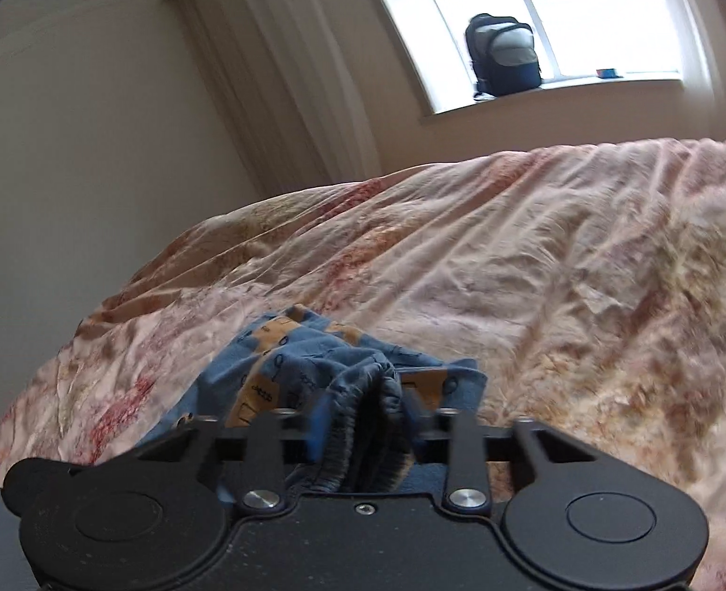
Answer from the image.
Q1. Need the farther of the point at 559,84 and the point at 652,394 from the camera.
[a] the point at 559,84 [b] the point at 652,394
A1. a

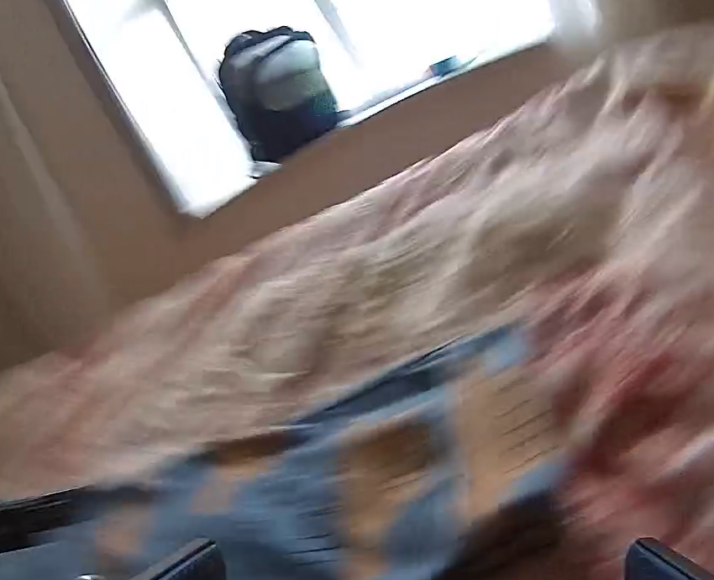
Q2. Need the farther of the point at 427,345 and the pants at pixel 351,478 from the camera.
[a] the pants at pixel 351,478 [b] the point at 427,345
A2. b

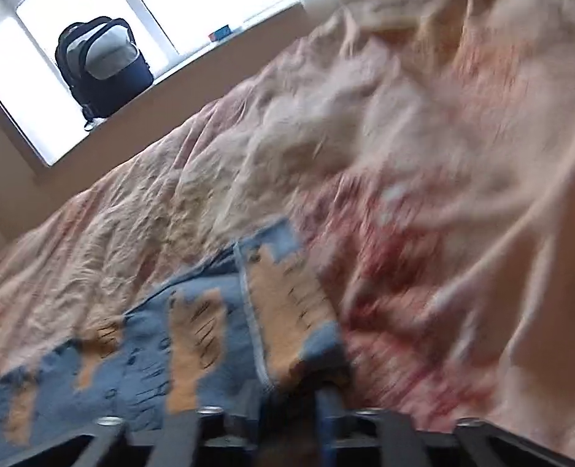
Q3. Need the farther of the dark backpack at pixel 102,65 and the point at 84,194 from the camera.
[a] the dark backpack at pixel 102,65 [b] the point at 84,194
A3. a

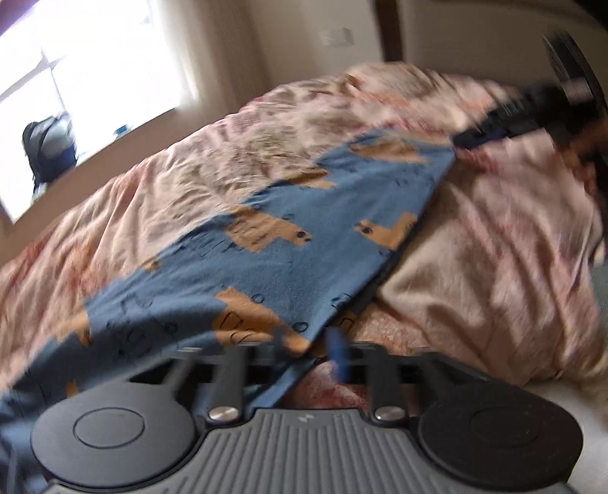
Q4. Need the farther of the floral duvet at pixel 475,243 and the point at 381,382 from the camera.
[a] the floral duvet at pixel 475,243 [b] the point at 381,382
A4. a

